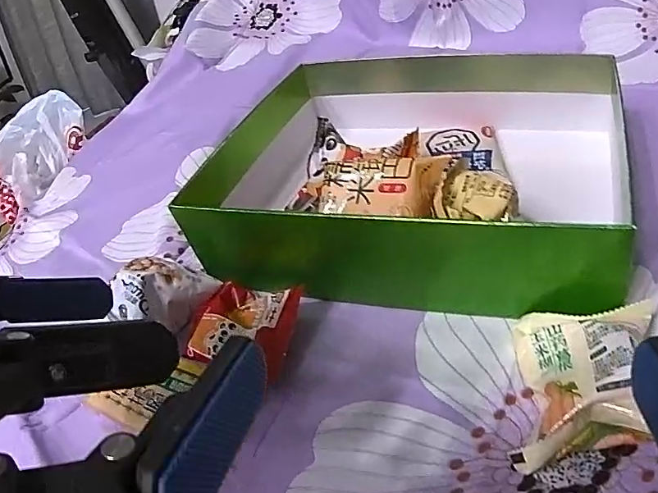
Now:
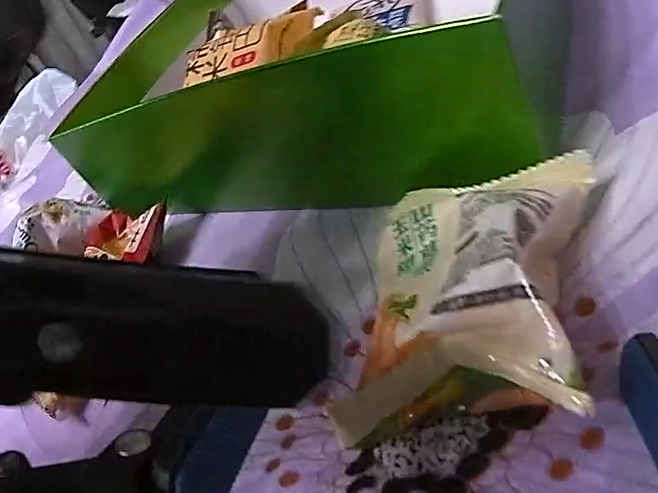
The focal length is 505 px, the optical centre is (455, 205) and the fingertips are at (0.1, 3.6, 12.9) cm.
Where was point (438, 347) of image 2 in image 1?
[589, 412]
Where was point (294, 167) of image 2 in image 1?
[427, 285]
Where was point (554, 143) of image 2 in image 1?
[624, 286]
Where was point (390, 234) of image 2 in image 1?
[528, 341]
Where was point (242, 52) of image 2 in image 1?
[389, 181]
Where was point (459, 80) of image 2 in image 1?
[591, 254]
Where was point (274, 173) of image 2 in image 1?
[409, 286]
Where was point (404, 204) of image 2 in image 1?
[531, 321]
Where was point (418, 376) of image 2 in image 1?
[573, 429]
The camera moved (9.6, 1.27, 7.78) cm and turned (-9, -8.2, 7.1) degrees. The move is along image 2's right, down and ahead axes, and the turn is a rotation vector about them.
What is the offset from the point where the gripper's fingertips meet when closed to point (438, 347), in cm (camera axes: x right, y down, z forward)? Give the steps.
Match in image 1: (589, 412)
Lens distortion: too large to triangulate
Depth by eye ≈ 10.9 cm
Right of the camera = (x - centre x) * depth / focal length = (438 - 455) * 10.9 / 505 = -0.4 cm
Down from the camera = (y - centre y) * depth / focal length = (347 - 205) * 10.9 / 505 = 3.1 cm
From the fingertips = (right, down, depth) - fingertips = (-0.4, 3.1, 10.9) - (0.1, 3.6, 12.9) = (-0.5, -0.5, -2.0) cm
If I closed now, would that point be between the fingertips? maybe
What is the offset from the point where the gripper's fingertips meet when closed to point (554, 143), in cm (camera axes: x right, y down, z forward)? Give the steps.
Match in image 1: (624, 286)
Lens distortion: too large to triangulate
Depth by eye ≈ 17.0 cm
Right of the camera = (x - centre x) * depth / focal length = (554 - 455) * 17.0 / 505 = 3.3 cm
Down from the camera = (y - centre y) * depth / focal length = (143 - 205) * 17.0 / 505 = -2.1 cm
From the fingertips = (right, down, depth) - fingertips = (3.3, -2.1, 17.0) - (0.1, 3.6, 12.9) = (3.2, -5.7, 4.1) cm
If I closed now, would that point be between the fingertips? no
